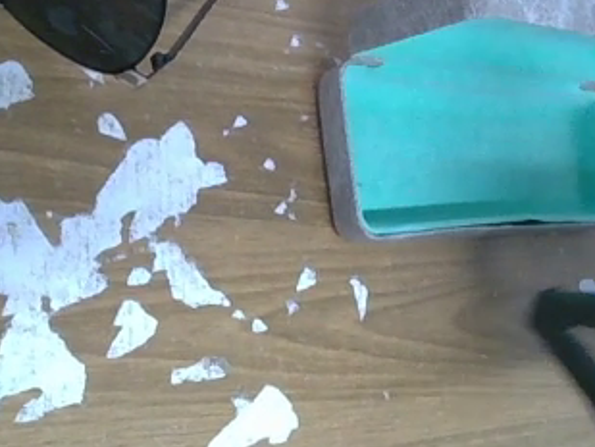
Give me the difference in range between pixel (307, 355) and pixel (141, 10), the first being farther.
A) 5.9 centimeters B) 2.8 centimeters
A
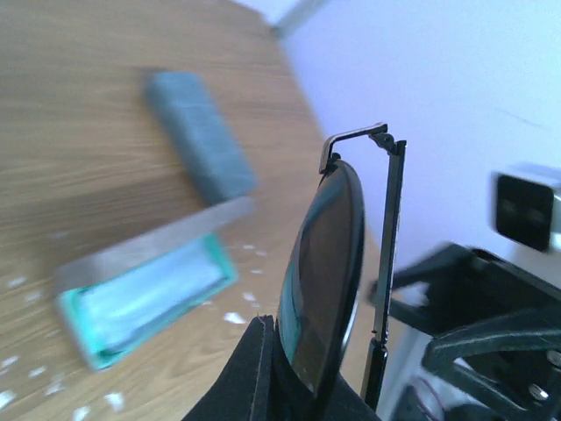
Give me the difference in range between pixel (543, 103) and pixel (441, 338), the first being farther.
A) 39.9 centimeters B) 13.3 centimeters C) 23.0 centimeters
A
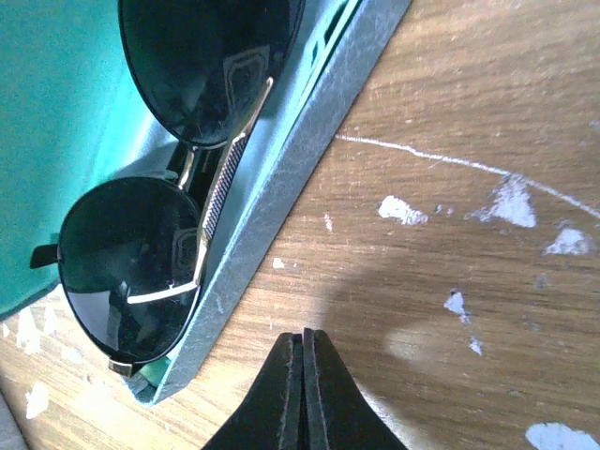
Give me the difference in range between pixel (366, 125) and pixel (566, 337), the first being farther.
2.1 centimeters
